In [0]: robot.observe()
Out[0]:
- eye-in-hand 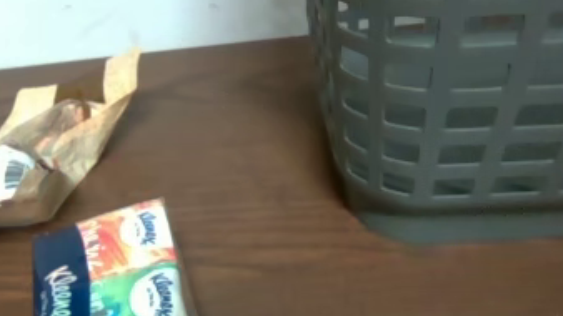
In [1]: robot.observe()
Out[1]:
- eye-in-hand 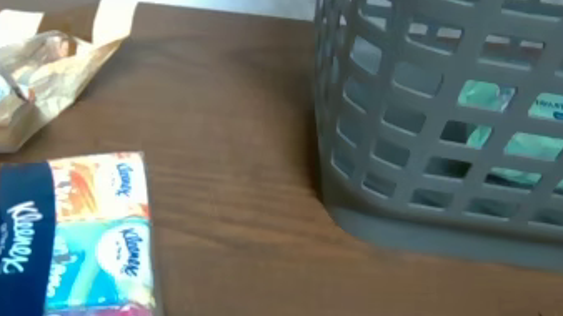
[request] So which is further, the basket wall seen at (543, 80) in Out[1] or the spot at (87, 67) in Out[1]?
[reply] The spot at (87, 67) in Out[1]
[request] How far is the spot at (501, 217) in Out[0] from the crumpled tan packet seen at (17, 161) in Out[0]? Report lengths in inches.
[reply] 12.0 inches
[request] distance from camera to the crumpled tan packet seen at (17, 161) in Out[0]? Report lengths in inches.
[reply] 13.4 inches
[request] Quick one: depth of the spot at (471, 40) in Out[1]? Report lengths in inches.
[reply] 9.5 inches
